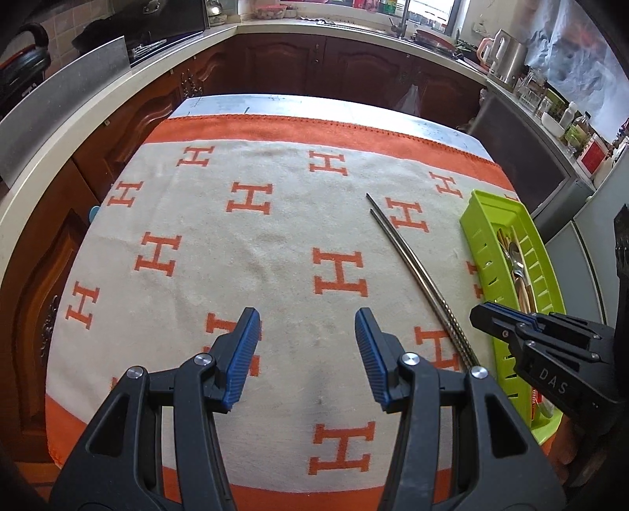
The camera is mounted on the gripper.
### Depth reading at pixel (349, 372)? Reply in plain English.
Roughly 16.8 centimetres.

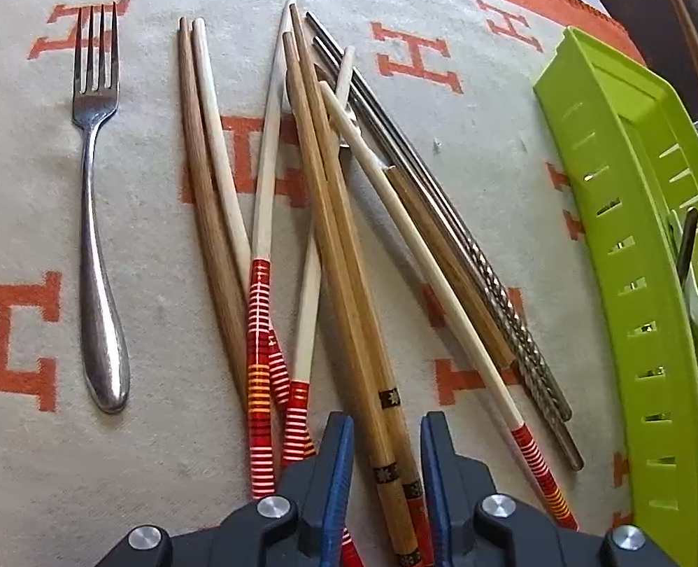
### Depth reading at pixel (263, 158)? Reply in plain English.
Roughly 14.9 centimetres.

